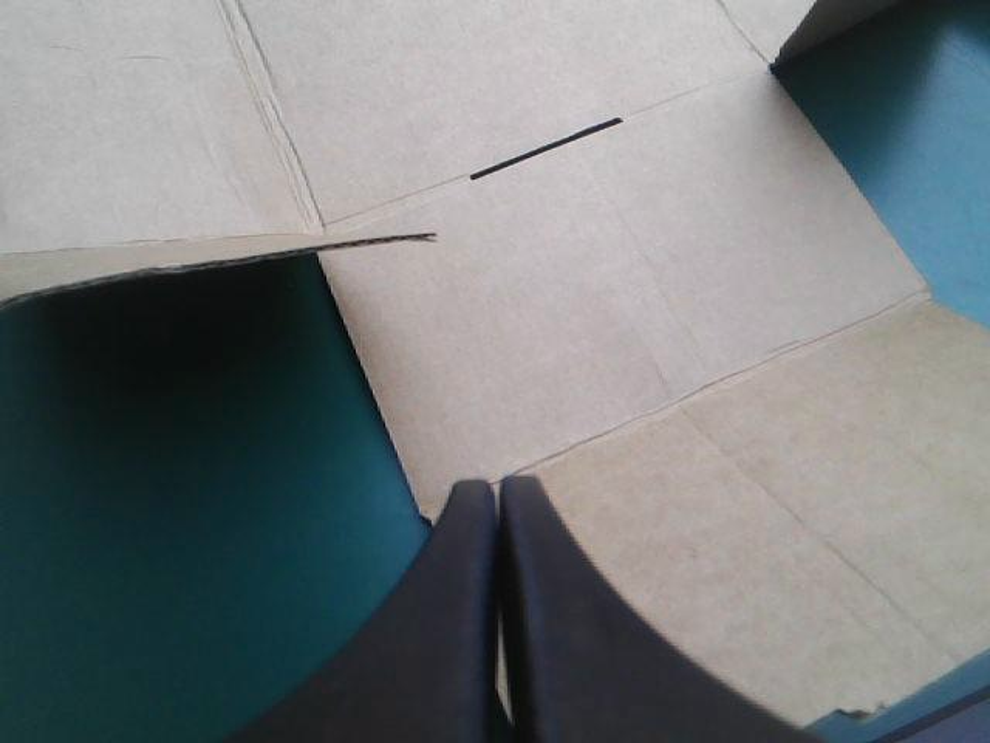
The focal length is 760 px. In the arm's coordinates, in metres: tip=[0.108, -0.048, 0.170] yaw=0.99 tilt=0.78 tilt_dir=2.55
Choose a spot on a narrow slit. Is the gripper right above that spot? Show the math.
Narrow slit: at (545, 147)
Going straight down, the gripper lands at: (495, 595)
Error right in the picture: about 0.021 m
Error up in the picture: about 0.148 m
Picture right, in the arm's axes = (cos(yaw), sin(yaw)) = (cos(0.99), sin(0.99)) = (0.549, 0.836)
Picture up, in the arm's axes = (-sin(yaw), cos(yaw)) = (-0.836, 0.549)
Move = error right * picture right + error up * picture up = 0.021 * (0.549, 0.836) + 0.148 * (-0.836, 0.549) = (-0.112, 0.099) m
Goal = tip + move = (0.108, -0.048) + (-0.112, 0.099) = (-0.004, 0.051) m
Distance to move = sqrt((-0.112)^2 + 0.099^2) = 0.149 m
Lined up (within 0.02 m)? 0.149 >= 0.02, so no
